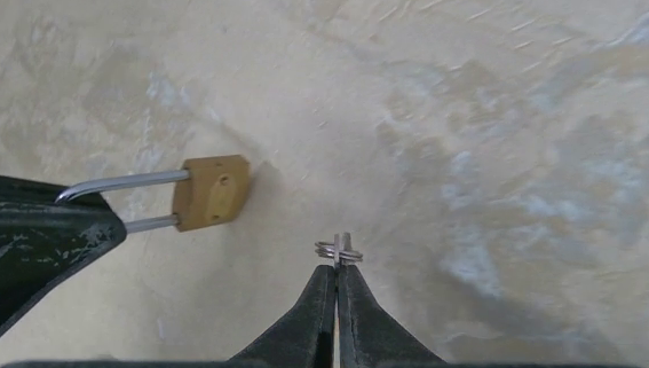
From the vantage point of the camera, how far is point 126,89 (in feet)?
0.827

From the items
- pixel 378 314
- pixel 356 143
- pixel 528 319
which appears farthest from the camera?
pixel 356 143

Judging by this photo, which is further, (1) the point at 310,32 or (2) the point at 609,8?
(1) the point at 310,32

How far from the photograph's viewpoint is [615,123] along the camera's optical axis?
166 mm

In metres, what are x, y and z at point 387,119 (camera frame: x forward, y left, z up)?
(0.197, -0.025, 0.025)

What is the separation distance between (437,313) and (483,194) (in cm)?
4.6

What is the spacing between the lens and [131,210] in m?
0.239

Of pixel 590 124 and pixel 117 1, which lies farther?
pixel 117 1

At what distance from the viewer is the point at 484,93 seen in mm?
185

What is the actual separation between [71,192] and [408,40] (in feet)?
0.439

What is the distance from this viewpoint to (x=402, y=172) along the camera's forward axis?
0.191 m

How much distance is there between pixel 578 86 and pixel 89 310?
232mm

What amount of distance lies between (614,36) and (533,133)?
0.042 meters

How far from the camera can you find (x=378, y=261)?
188 millimetres

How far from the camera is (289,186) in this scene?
8.21 inches

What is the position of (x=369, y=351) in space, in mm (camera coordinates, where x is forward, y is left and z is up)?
(81, -7, -28)

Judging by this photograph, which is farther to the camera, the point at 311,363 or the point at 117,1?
the point at 117,1

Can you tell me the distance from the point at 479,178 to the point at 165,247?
0.461ft

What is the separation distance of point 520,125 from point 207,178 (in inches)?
4.59

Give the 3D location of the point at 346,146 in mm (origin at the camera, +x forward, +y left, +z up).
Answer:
(202, -9, 15)

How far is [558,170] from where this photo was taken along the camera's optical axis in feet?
0.558

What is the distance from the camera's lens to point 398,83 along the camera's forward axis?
198 mm

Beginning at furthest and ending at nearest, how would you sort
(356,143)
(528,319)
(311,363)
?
(356,143) → (528,319) → (311,363)
